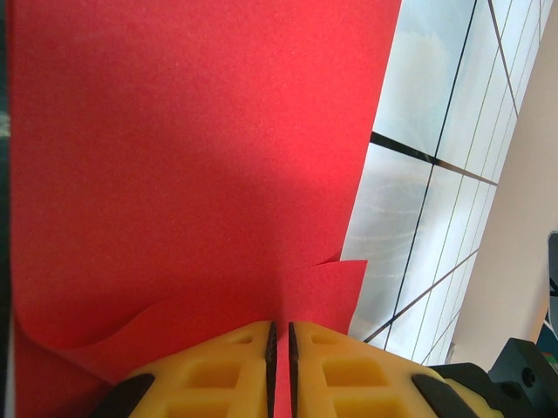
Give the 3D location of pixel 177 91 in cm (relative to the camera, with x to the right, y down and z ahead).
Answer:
(-1.7, -2.0, 5.8)

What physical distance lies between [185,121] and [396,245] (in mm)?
148

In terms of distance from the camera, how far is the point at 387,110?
129 mm

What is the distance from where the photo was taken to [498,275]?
0.574 meters

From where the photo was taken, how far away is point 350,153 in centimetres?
11.2

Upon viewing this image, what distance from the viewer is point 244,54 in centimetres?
6.8

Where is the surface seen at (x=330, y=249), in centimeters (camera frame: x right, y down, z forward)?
(1.8, 1.3, 11.7)

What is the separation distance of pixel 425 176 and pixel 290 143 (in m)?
0.131

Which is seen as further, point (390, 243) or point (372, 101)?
point (390, 243)

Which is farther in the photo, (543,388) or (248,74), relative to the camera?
(543,388)

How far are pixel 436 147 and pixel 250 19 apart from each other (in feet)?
0.519

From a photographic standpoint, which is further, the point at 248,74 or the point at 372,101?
the point at 372,101

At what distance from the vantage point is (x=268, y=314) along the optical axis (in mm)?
96

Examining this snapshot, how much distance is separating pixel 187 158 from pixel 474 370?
0.424 ft

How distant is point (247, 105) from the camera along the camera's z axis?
0.234ft

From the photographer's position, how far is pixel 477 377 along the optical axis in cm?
12.3

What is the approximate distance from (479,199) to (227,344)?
1.324ft

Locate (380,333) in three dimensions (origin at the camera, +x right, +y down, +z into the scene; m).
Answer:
(0.061, 0.072, 0.202)

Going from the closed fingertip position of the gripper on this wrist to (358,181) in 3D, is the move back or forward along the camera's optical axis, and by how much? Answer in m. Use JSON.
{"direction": "forward", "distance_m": 0.029}

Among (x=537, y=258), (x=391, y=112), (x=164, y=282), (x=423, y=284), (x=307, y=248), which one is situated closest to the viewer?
(x=164, y=282)

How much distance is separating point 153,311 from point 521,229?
639mm

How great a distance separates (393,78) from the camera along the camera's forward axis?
126mm

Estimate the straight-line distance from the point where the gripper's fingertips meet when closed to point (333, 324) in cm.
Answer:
4.8

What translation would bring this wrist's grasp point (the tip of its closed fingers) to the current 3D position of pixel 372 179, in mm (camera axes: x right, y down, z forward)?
(36, -46, 41)

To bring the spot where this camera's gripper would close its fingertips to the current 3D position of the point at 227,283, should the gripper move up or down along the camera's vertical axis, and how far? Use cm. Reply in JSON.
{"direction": "up", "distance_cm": 1.7}

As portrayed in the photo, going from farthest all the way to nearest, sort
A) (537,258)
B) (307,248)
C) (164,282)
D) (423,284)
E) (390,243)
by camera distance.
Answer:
(537,258) → (423,284) → (390,243) → (307,248) → (164,282)

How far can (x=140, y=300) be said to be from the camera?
0.063 m
